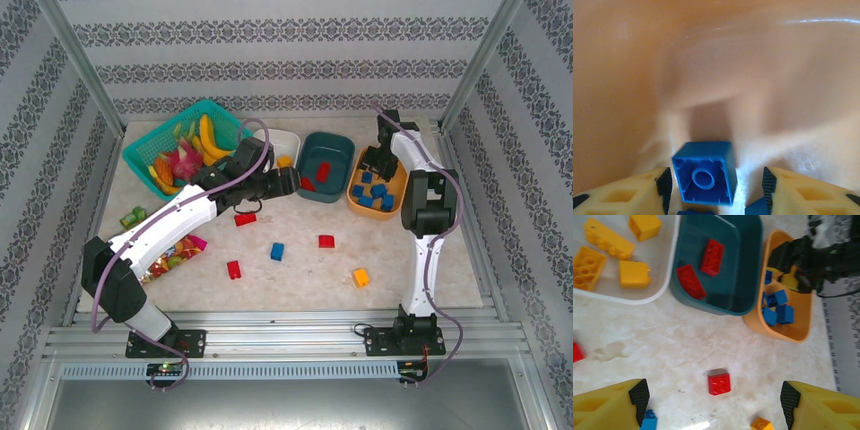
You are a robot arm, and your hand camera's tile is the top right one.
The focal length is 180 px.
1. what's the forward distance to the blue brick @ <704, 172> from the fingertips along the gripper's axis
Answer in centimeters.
1.1cm.
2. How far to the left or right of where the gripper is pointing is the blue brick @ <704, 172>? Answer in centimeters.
Left by 0.8cm.
